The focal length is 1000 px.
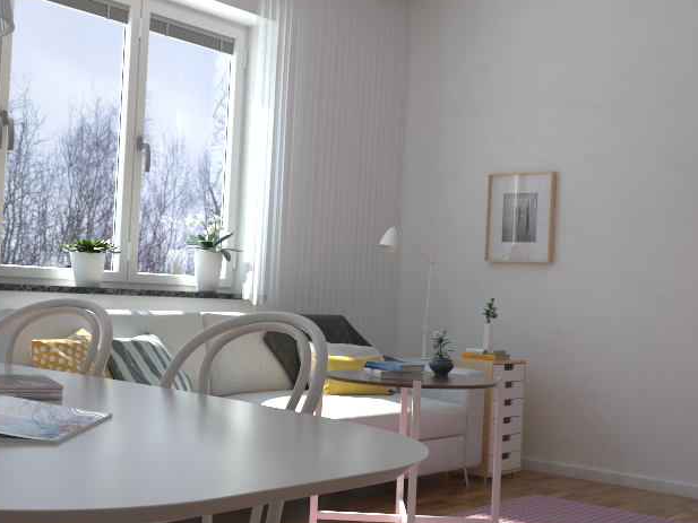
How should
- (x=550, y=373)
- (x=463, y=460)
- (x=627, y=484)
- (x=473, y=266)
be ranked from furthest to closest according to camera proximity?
(x=473, y=266) → (x=550, y=373) → (x=627, y=484) → (x=463, y=460)

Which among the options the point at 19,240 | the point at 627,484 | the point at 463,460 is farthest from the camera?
the point at 627,484

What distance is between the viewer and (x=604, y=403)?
5.47 metres

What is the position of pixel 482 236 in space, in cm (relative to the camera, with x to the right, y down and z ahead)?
(81, -15, 605)

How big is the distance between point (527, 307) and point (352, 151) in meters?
1.38

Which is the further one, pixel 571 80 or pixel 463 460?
pixel 571 80

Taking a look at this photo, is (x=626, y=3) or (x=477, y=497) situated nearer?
(x=477, y=497)

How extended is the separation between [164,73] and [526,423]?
9.22ft

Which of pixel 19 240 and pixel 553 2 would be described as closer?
pixel 19 240

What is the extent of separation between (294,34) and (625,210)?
206 cm

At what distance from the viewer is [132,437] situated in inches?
47.9

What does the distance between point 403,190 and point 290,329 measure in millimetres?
4685

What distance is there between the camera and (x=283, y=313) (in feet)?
6.14

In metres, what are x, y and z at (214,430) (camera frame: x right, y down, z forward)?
(-0.18, 0.22, 1.31)

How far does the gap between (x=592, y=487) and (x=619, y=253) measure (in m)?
1.27

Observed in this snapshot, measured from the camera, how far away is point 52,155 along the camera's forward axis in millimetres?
4800

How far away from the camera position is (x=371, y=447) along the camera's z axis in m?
1.22

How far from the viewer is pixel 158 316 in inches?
179

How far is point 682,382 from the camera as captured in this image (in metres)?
5.20

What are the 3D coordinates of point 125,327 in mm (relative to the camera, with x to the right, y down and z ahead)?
(-974, 286, 4376)

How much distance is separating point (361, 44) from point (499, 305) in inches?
69.5

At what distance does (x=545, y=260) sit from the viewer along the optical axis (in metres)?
5.71

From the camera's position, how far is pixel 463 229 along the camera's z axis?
6141 millimetres
